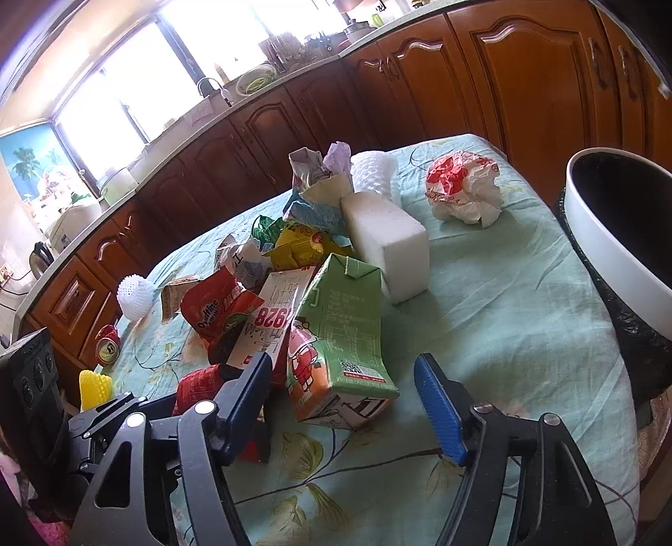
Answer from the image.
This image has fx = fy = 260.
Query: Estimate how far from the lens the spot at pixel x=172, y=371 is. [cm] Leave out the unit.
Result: 23.2
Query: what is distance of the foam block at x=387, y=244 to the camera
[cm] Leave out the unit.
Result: 13.3
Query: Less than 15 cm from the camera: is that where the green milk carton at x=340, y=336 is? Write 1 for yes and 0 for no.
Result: 1
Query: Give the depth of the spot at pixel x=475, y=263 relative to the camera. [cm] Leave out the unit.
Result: 15.6
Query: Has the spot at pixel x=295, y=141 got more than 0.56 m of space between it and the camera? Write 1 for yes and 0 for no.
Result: 1
